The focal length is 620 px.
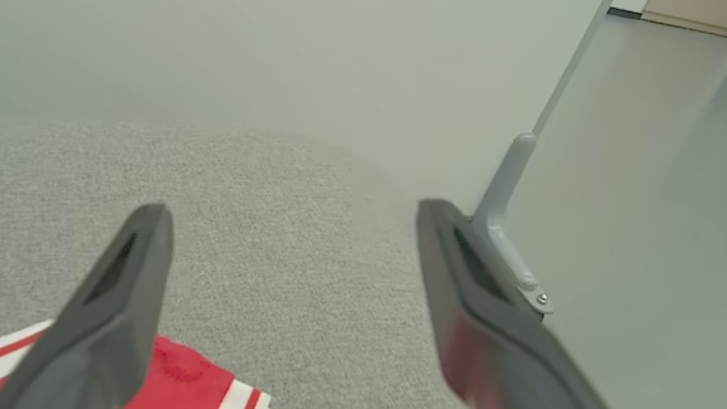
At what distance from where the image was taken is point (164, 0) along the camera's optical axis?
621mm

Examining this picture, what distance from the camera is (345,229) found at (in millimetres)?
386

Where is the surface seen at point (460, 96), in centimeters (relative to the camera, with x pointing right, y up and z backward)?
(13.2, 15.1, -88.1)

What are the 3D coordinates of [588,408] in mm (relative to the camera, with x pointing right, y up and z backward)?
(24, -22, -73)

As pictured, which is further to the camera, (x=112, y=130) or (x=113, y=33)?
(x=113, y=33)

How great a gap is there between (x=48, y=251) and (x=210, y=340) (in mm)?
87

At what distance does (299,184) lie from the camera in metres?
0.41

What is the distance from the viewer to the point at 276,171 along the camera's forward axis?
411 millimetres

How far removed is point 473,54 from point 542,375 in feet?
2.65

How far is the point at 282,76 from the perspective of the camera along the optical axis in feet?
2.42

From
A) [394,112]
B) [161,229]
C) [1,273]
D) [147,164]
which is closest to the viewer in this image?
[161,229]

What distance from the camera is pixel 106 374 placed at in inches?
3.12

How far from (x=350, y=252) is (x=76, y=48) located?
427 mm

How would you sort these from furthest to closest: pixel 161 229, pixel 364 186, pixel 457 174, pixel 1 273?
1. pixel 457 174
2. pixel 364 186
3. pixel 1 273
4. pixel 161 229

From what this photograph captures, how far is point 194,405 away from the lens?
0.22m

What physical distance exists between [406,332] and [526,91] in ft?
2.22

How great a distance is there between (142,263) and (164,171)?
285 millimetres

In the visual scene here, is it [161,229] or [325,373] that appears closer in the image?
[161,229]

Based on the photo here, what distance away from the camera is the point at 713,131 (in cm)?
230.7

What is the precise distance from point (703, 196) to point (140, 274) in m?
1.94

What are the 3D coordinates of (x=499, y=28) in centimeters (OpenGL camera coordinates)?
(17.6, 23.2, -83.6)

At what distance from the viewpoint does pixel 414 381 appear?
302 millimetres
